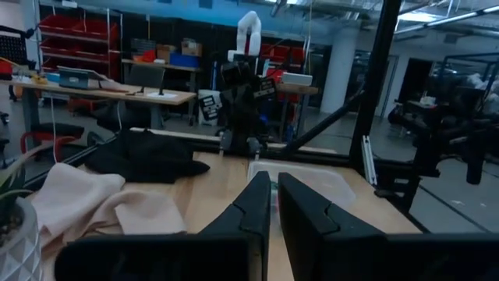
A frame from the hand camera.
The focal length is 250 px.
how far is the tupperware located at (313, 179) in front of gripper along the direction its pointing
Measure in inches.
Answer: 13.8 inches
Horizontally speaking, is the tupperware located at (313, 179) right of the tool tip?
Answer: yes
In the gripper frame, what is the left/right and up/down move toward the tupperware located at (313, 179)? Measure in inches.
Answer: 4.4 inches to the right, 7.2 inches down
